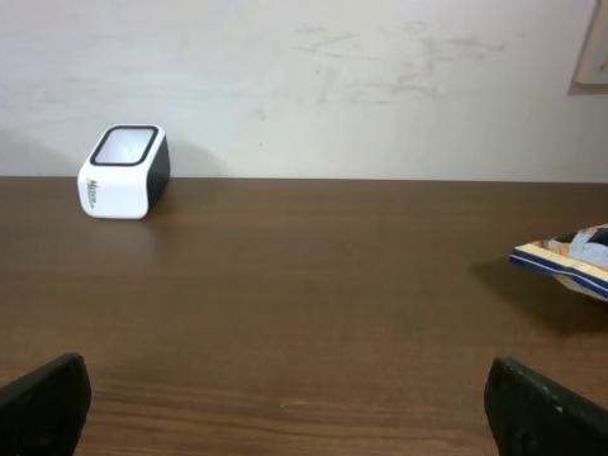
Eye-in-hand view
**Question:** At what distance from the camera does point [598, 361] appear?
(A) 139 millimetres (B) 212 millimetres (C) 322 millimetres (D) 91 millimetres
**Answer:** (C) 322 millimetres

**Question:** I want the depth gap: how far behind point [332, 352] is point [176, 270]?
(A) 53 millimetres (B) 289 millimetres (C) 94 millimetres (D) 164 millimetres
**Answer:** (C) 94 millimetres

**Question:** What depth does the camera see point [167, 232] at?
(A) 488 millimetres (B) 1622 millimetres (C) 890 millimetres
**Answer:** (A) 488 millimetres

